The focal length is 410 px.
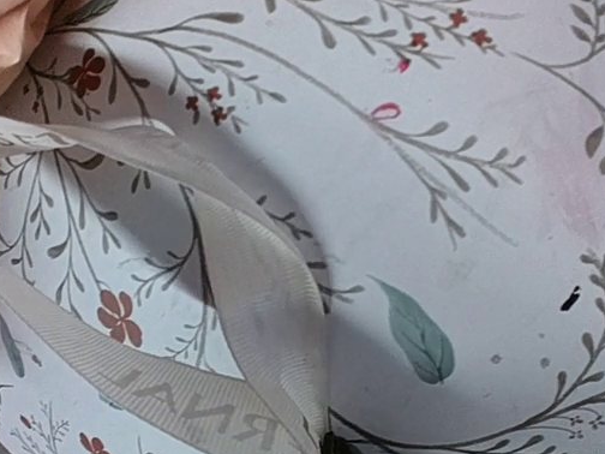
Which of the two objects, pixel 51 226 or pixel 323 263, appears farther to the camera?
pixel 51 226

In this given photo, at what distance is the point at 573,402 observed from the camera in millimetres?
73

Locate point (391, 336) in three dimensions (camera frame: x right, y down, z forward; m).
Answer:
(0.019, 0.024, 0.085)

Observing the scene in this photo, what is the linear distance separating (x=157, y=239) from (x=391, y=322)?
0.062 m

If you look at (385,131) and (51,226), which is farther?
(51,226)

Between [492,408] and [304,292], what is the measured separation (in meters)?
0.051

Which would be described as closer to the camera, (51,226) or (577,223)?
(577,223)

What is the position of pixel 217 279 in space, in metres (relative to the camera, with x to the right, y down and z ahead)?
(-0.020, 0.012, 0.096)

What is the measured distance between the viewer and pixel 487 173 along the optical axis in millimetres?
76

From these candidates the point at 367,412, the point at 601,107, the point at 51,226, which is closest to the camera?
the point at 601,107

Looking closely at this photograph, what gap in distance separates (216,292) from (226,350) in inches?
0.60

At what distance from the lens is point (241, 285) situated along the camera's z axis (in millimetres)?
92

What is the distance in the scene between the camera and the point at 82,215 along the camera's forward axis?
0.110 metres

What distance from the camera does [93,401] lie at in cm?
11.9

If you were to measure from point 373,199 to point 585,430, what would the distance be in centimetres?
7.5

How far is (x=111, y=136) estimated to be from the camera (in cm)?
9.5

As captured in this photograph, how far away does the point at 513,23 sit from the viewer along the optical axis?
0.231 feet

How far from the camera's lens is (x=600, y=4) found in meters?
0.063

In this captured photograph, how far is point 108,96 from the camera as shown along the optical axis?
4.07 inches

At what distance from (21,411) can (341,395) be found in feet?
0.486

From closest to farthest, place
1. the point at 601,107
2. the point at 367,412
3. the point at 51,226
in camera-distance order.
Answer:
the point at 601,107, the point at 367,412, the point at 51,226

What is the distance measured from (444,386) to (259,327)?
0.044m

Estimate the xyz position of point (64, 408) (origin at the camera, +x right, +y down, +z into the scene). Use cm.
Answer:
(-9.1, 6.7, 12.6)
